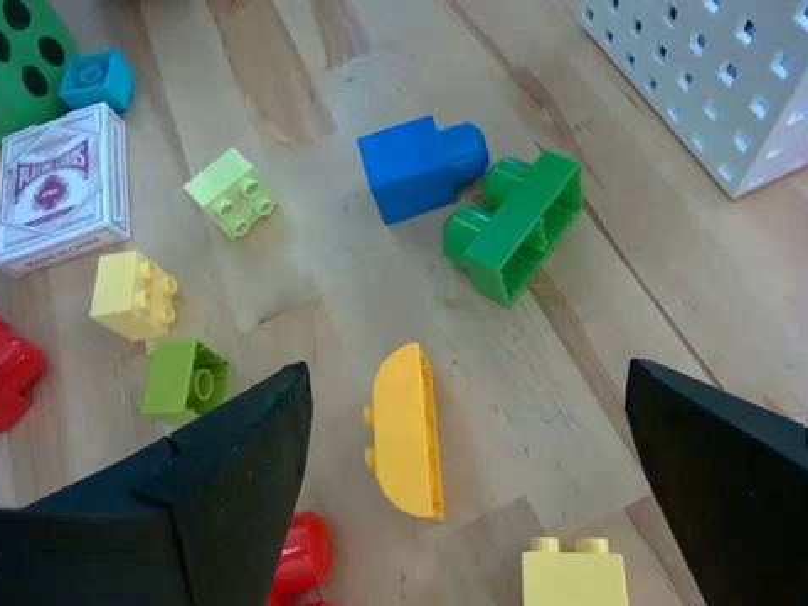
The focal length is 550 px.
Which direction, right or left in the image, do you nudge the blue brick located at (423, 160) to move it nearer the yellow brick located at (135, 288)? Answer: Left
Is it accurate to tell a viewer of this photo that the blue brick located at (423, 160) sits on the left side of the yellow brick located at (135, 288)? Answer: No
